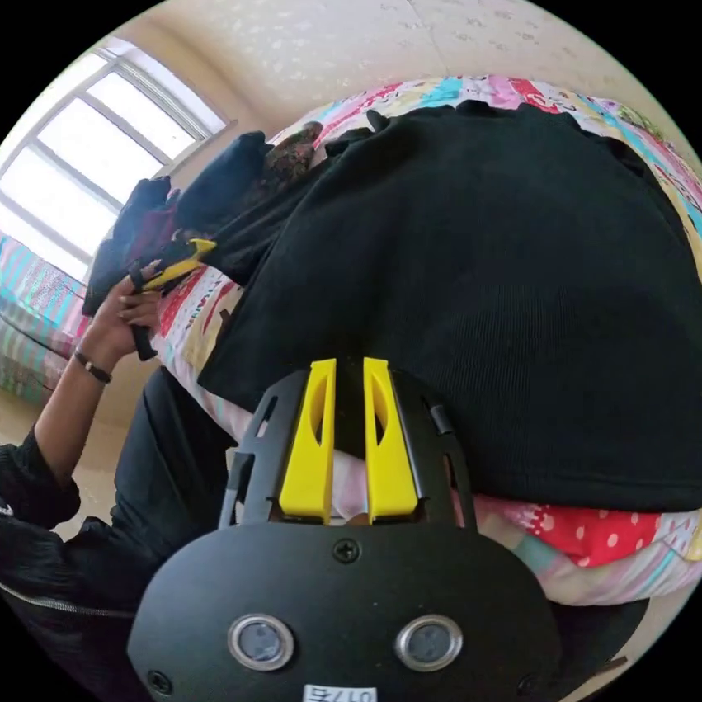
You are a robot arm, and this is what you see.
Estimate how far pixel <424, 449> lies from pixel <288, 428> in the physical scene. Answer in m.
0.049 meters
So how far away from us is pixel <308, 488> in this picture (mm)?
60 millimeters
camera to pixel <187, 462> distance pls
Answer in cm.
33.9 centimeters
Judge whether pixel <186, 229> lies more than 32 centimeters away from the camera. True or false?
true
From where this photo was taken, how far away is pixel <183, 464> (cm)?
33.4 centimeters
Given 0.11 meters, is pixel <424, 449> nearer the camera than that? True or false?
true
